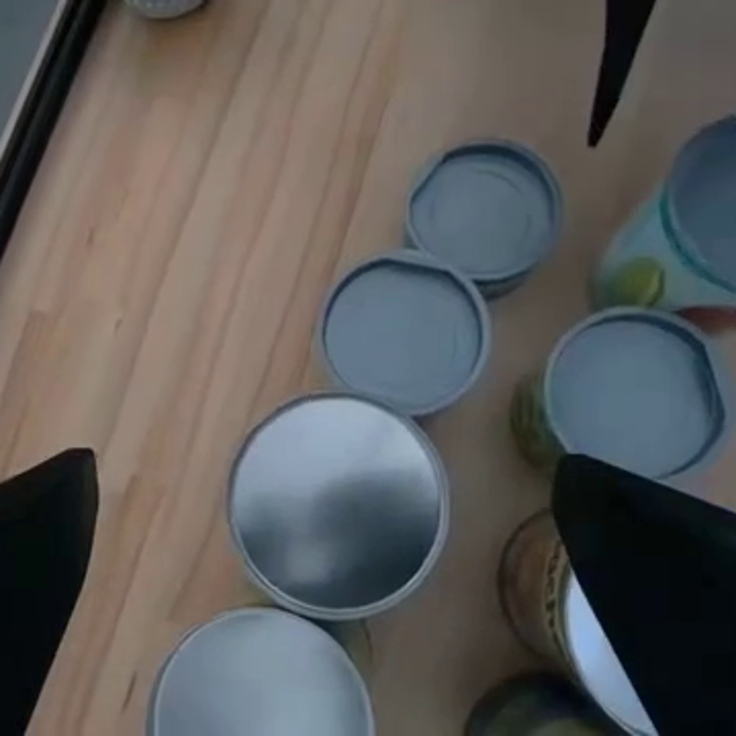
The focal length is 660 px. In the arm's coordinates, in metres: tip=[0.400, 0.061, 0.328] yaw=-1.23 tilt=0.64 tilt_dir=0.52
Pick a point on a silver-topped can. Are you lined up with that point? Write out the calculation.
Silver-topped can: pixel (336, 503)
Where the gripper would land if lowered straight down: (358, 522)
Gap right in the picture: about -0.006 m
Gap up in the picture: about 0.006 m
Picture right, in the arm's axes = (cos(yaw), sin(yaw)) = (cos(-1.23), sin(-1.23)) = (0.334, -0.942)
Picture up, in the arm's axes = (-sin(yaw), cos(yaw)) = (0.942, 0.334)
Move = gap right * picture right + gap up * picture up = -0.006 * (0.334, -0.942) + 0.006 * (0.942, 0.334) = (0.004, 0.008) m
Target = tip + move = (0.400, 0.061) + (0.004, 0.008) = (0.404, 0.069) m
Length of the move = sqrt(0.004^2 + 0.008^2) = 0.009 m
Lined up (within 0.02 m)? 0.009 < 0.02, so yes
